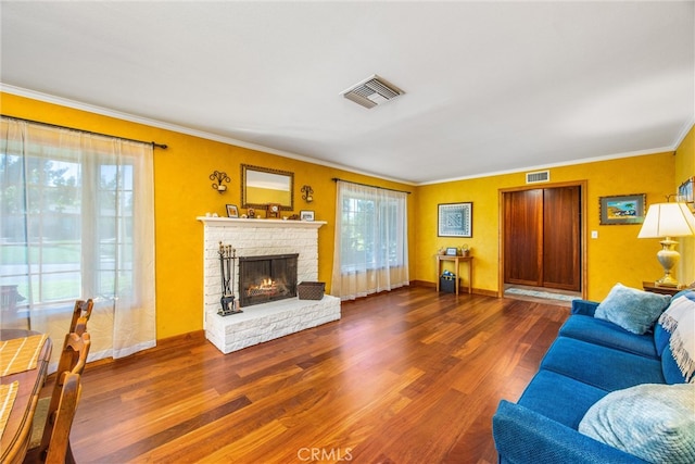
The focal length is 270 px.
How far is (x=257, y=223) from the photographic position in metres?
3.61

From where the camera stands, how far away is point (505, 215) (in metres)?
5.59

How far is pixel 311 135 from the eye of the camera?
10.9ft

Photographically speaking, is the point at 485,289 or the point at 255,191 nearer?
the point at 255,191

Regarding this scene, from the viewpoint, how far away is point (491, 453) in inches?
62.1

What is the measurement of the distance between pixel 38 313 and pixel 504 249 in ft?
20.9

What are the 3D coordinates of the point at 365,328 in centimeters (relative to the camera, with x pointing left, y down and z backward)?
(-23, 125, -354)

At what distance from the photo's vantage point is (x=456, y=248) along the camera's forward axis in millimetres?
5742

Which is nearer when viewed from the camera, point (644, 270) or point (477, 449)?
point (477, 449)

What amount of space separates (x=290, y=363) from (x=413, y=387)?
1.15 meters

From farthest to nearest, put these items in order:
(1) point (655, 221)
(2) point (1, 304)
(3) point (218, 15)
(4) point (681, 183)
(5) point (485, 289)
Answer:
(5) point (485, 289), (4) point (681, 183), (1) point (655, 221), (2) point (1, 304), (3) point (218, 15)

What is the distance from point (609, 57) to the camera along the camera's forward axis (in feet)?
5.89

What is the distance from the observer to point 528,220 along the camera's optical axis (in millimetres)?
6160

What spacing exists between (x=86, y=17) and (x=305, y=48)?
1.18 m

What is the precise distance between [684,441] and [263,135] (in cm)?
369

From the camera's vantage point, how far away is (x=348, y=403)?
203 cm

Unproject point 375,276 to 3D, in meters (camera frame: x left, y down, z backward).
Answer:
(-0.55, 0.88, -5.46)

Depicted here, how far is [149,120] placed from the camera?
113 inches

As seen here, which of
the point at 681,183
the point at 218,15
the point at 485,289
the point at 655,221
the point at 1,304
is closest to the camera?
the point at 218,15

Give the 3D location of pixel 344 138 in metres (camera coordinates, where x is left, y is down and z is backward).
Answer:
(0.03, -1.17, -3.44)

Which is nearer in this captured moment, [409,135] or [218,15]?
[218,15]

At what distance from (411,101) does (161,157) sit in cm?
265

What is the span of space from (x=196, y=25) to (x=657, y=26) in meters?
2.58
